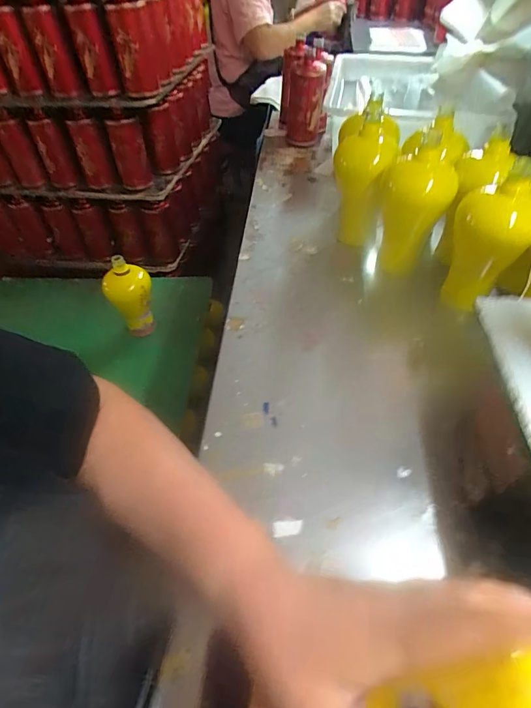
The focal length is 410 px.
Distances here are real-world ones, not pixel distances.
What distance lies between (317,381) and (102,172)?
839mm

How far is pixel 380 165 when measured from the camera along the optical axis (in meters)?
0.647

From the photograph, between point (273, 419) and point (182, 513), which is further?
point (273, 419)

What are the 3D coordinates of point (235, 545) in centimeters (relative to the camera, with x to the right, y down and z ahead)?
(-2.0, 12.8, 27.4)

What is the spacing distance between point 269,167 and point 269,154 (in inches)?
3.45

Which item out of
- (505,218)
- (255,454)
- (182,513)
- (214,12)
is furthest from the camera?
(214,12)

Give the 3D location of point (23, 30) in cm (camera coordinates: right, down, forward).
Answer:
(-49.3, -66.0, 83.6)

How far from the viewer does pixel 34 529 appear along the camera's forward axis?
237 millimetres

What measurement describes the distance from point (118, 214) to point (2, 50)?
1.282 ft

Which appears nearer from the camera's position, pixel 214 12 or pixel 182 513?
pixel 182 513

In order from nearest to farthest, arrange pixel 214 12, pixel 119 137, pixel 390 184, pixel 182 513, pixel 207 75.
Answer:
pixel 182 513
pixel 390 184
pixel 119 137
pixel 214 12
pixel 207 75

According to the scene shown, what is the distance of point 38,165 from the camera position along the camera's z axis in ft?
3.397

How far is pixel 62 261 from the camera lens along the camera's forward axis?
123.4 centimetres

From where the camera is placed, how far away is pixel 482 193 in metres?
0.532

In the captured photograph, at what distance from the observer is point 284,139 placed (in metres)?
1.064

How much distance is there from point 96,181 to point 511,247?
3.135ft

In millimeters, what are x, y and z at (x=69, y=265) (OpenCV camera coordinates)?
(-591, -266, 1235)

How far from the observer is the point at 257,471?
0.444 m

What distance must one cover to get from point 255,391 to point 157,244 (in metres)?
0.841

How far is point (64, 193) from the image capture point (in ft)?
3.541

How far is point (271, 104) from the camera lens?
3.728ft

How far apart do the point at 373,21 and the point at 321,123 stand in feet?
1.865

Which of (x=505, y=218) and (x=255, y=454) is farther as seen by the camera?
(x=505, y=218)
